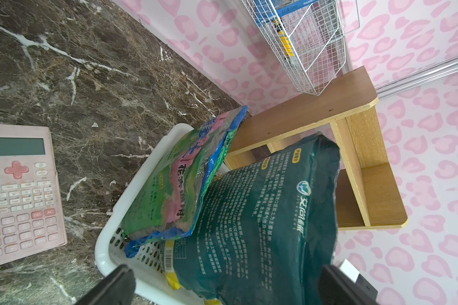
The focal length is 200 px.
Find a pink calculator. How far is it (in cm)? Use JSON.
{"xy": [17, 223], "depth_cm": 24.3}
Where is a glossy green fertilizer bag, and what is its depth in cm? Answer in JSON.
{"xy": [253, 256], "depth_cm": 20.1}
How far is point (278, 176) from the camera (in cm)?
22.0
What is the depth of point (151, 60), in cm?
48.6
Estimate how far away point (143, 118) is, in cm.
43.1
